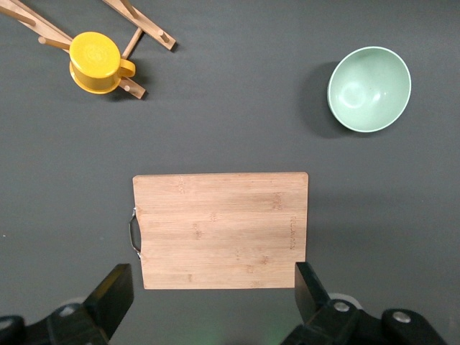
Please check if the wooden cutting board's width goes beyond 700 mm.
(A) Yes
(B) No
B
